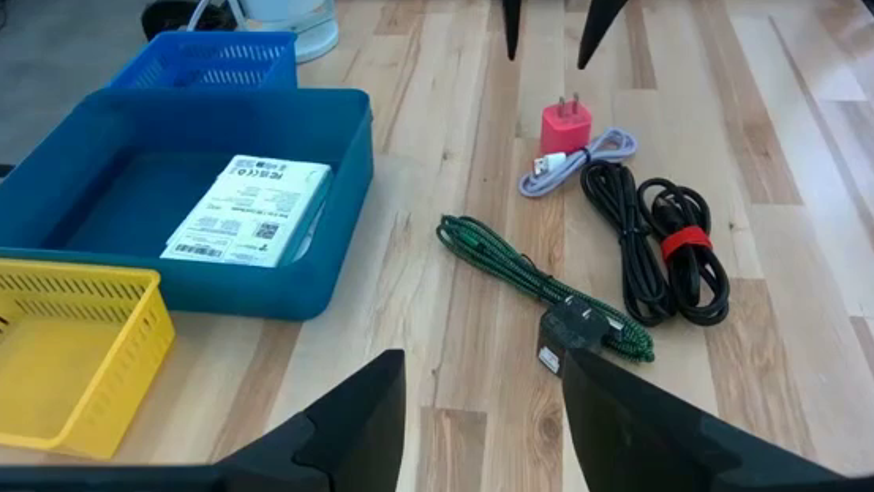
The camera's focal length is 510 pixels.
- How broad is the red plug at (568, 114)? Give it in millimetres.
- Roughly 37 millimetres
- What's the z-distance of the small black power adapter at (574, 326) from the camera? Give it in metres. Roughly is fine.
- Roughly 0.29 metres
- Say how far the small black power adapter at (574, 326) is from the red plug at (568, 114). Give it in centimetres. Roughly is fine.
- Roughly 20 centimetres
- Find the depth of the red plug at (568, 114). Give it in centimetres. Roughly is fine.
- Roughly 41 centimetres
